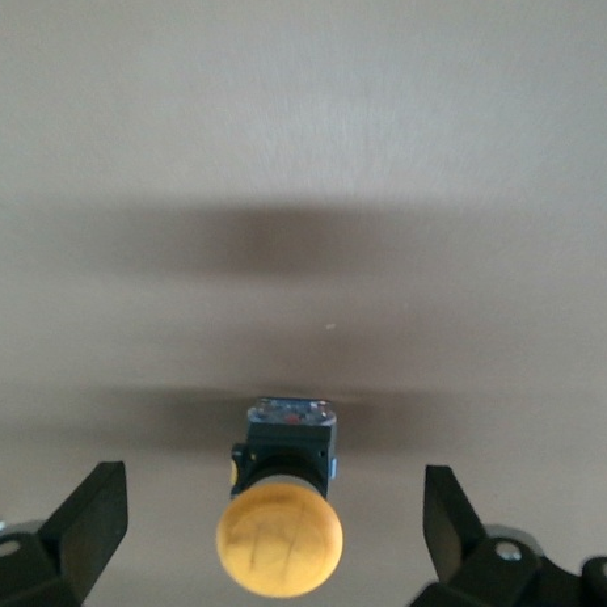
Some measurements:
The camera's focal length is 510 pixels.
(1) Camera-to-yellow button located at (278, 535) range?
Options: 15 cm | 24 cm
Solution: 15 cm
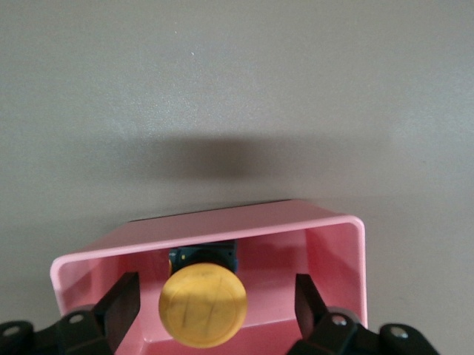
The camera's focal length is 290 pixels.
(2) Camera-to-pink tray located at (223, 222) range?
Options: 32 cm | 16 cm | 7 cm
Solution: 16 cm
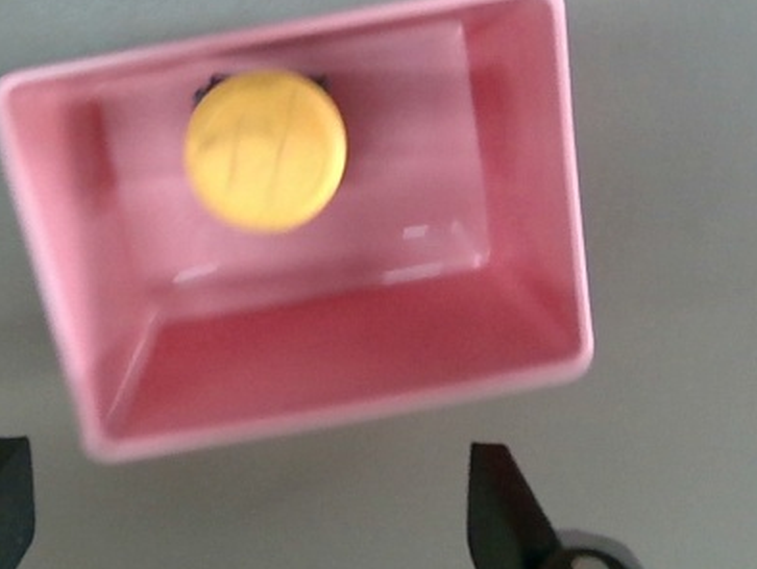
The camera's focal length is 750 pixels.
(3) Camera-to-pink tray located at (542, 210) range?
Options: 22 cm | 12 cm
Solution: 22 cm
